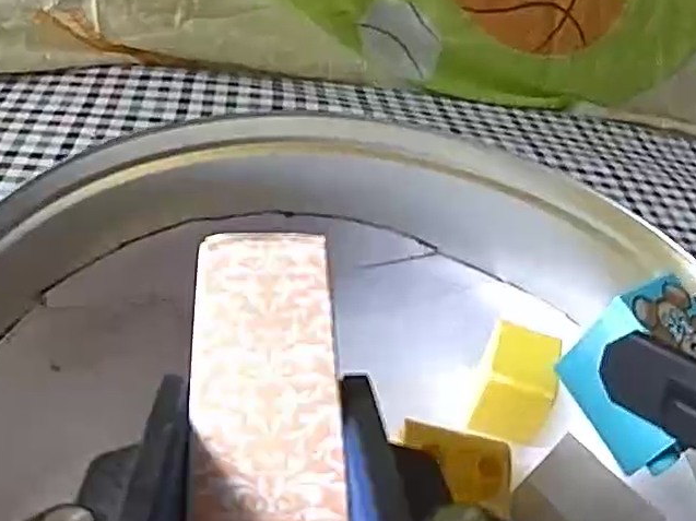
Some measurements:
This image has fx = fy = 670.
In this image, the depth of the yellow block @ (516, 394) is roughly 20.1 cm.
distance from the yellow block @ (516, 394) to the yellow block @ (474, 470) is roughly 5.1 cm
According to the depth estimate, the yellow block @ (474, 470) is 15.9 cm from the camera.
